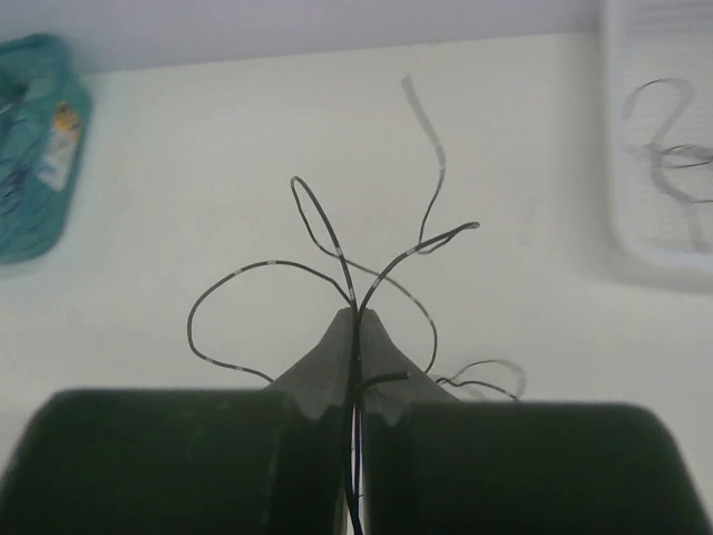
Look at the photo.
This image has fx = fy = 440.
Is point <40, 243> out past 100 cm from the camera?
No.
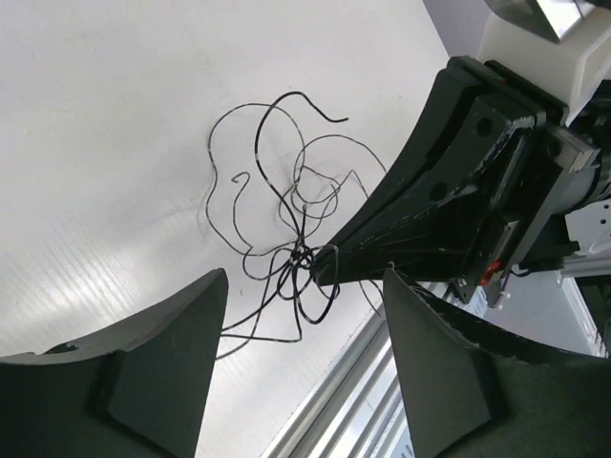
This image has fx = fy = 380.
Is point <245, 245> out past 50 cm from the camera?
No.
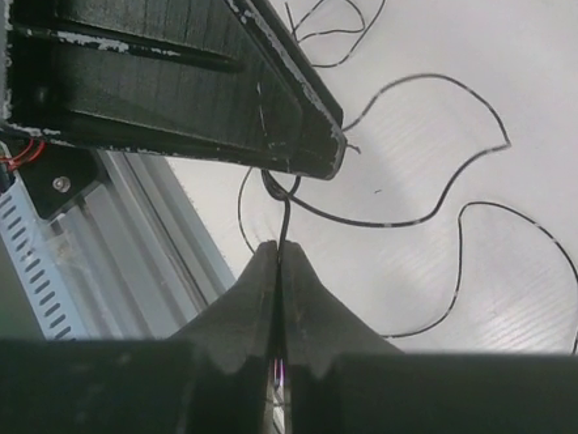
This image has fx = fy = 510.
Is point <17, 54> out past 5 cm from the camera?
Yes.
